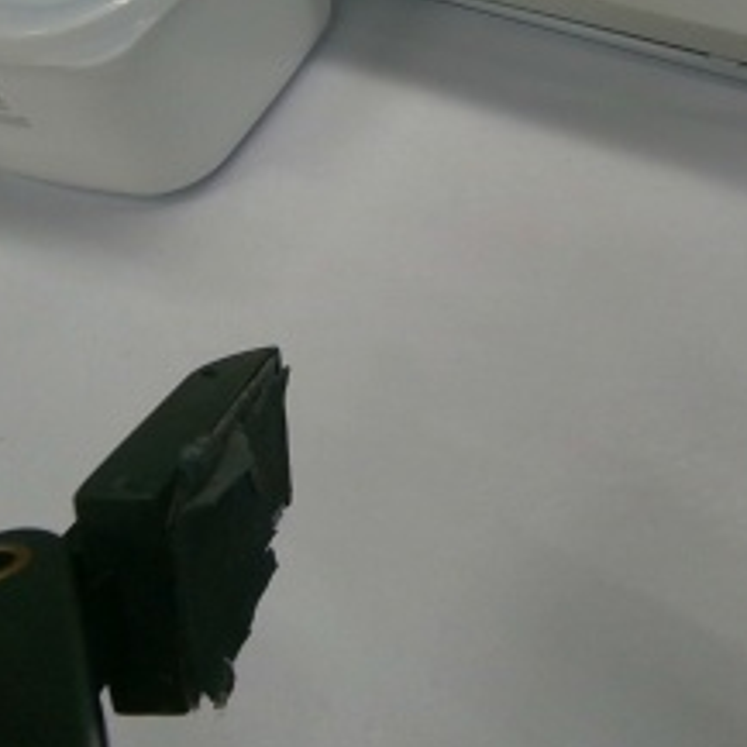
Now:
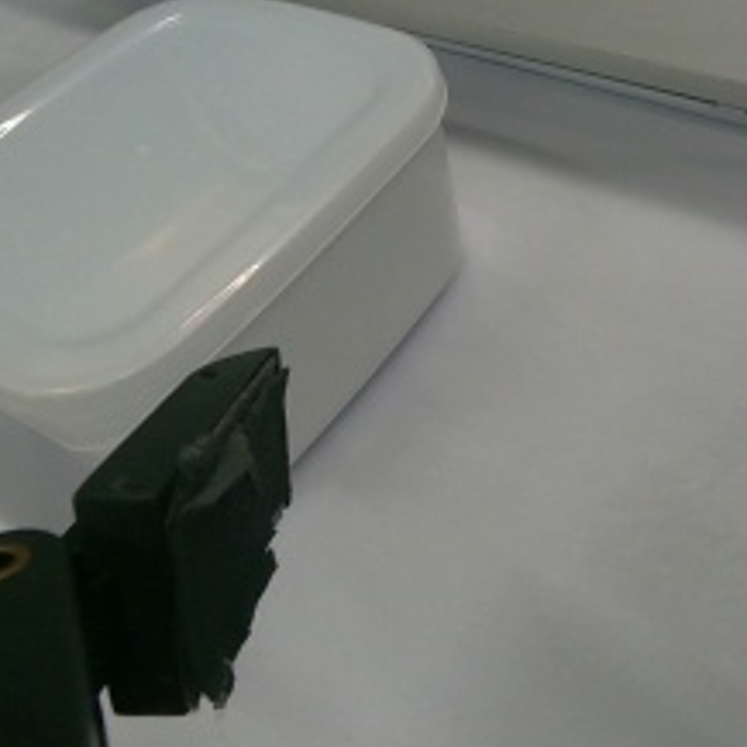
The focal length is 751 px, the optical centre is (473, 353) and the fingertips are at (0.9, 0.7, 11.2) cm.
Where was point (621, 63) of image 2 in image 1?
[610, 11]
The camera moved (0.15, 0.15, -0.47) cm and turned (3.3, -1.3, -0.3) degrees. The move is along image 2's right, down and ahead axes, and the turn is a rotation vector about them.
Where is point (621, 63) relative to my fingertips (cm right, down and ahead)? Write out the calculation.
Same point in image 1: (610, 11)
Lens distortion: small
With the camera's turn undone = (610, 11) rotated by (-3.3, 1.3, 0.3) degrees = (626, 61)
Parallax in x = 626 - 621 = 5 px, too small to triangulate
Depth ≈ 25.2 cm
Right of the camera = (x - centre x) · depth / focal length = (621 - 473) · 25.2 / 751 = 5.0 cm
Down from the camera = (y - centre y) · depth / focal length = (63 - 353) · 25.2 / 751 = -9.7 cm
From the fingertips = (right, down, depth) - fingertips = (5.0, -9.7, 25.2) - (0.9, 0.7, 11.2) = (4.1, -10.4, 14.0) cm
Is that point where the fingertips would close? no
